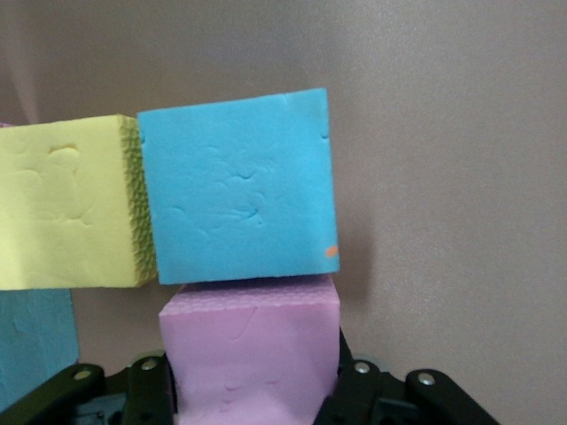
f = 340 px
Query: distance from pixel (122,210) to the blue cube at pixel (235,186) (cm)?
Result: ~4.0 centimetres
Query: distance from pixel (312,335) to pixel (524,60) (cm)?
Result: ~14.8 centimetres
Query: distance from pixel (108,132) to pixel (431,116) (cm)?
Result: ~13.3 centimetres
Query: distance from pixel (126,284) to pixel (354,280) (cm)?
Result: ~10.3 centimetres
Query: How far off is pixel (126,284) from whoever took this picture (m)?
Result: ~0.118 metres
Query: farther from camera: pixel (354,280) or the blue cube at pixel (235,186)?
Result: pixel (354,280)
